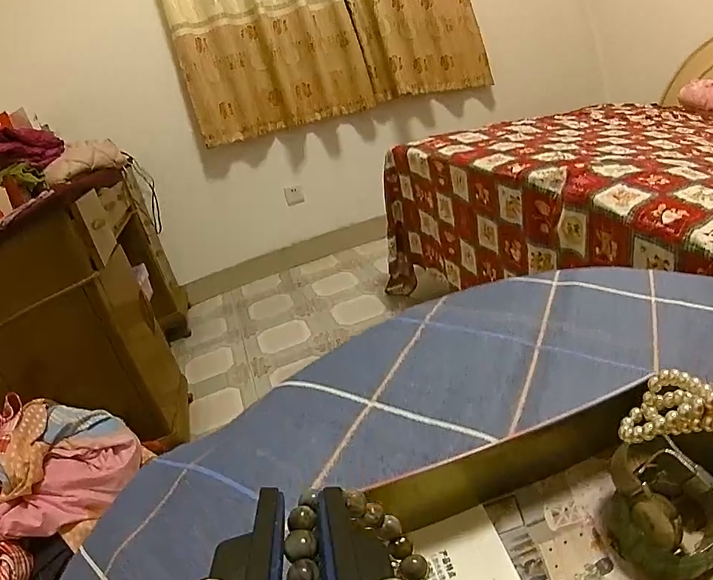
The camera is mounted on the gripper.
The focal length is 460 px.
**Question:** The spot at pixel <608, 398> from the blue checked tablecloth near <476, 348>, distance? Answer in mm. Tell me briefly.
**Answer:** Around 131 mm.

